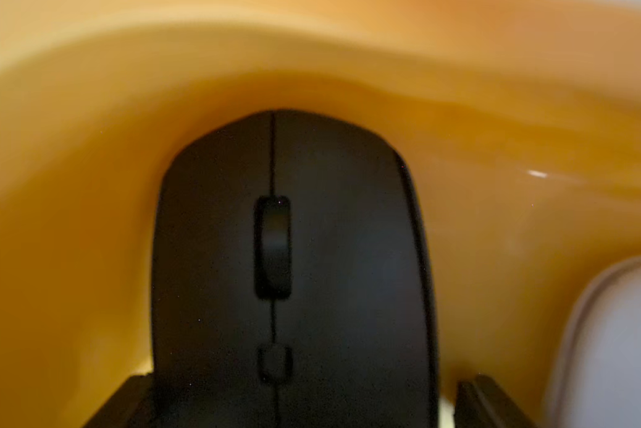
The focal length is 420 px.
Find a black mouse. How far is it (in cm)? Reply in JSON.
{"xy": [297, 385], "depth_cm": 7.9}
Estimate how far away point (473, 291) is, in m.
0.097
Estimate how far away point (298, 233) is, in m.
0.078
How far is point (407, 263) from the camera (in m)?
0.076
